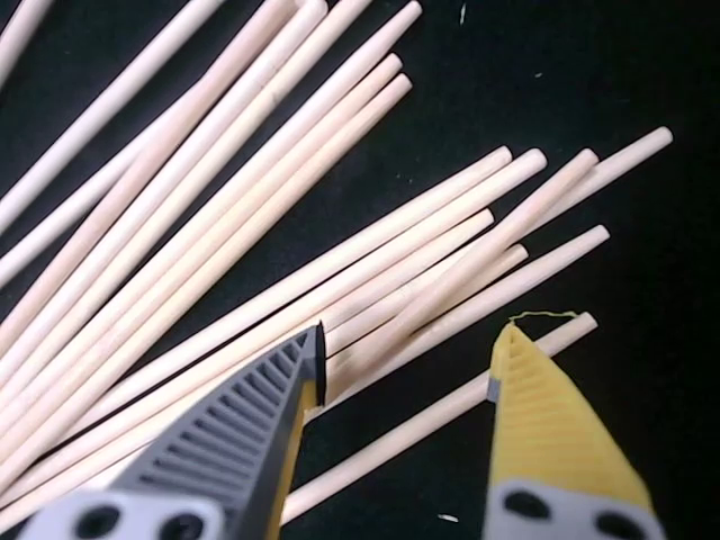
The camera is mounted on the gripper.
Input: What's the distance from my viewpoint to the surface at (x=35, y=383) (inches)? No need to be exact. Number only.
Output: 6
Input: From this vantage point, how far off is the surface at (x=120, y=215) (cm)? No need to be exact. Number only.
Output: 14
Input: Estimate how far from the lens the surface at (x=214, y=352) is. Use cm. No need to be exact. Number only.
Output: 14
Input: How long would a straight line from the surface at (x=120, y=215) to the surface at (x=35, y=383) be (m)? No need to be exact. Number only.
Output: 0.05
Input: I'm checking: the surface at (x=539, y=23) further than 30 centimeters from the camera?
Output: No
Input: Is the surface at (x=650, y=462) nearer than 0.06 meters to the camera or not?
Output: No
